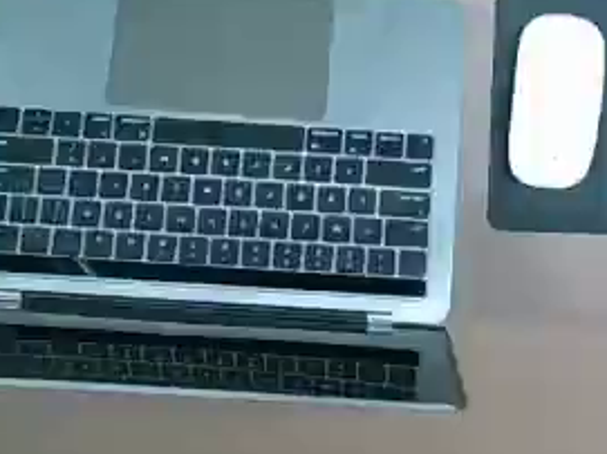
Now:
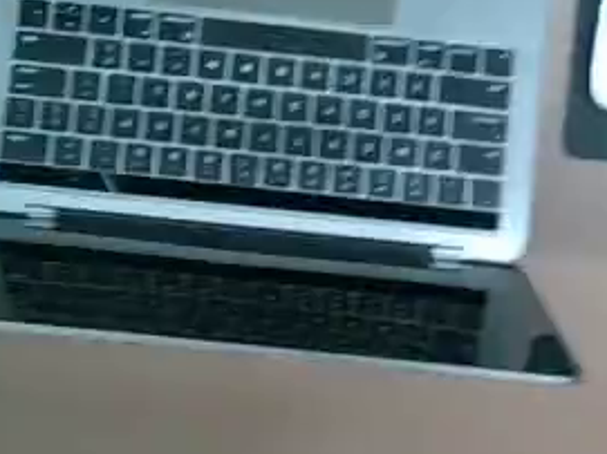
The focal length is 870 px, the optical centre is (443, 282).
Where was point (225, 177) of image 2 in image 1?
[176, 258]
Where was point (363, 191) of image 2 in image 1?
[302, 265]
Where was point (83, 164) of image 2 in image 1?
[49, 251]
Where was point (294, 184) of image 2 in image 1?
[240, 262]
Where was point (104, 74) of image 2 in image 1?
[68, 171]
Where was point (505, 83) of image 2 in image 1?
[426, 165]
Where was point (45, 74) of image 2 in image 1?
[15, 173]
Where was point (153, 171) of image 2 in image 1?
[112, 255]
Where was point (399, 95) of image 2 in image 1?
[332, 179]
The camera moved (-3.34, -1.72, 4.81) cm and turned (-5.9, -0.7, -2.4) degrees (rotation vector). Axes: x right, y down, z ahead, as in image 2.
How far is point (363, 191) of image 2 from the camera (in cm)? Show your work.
Match in image 1: (302, 265)
Lens distortion: small
Without the rotation = (302, 265) rotated by (5.9, 0.7, 2.4) degrees = (315, 169)
Parallax in x = 315 - 363 = -48 px
Pixels from centre = 315 - 443 = -128 px
Depth = (focal length * move right - pixels from centre * move ahead) / parallax = (870 * (-3.34) - (-128) * 4.81) / (-48) = (-2905.8 - (-615.68)) / (-48) = -2290.12 / (-48) = 47.7 cm
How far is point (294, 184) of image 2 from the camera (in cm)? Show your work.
Match in image 1: (240, 262)
Lens distortion: small
Without the rotation = (240, 262) rotated by (5.9, 0.7, 2.4) degrees = (252, 164)
Parallax in x = 252 - 294 = -42 px
Pixels from centre = 252 - 443 = -191 px
Depth = (focal length * move right - pixels from centre * move ahead) / parallax = (870 * (-3.34) - (-191) * 4.81) / (-42) = (-2905.8 - (-918.71)) / (-42) = -1987.09 / (-42) = 47.3 cm
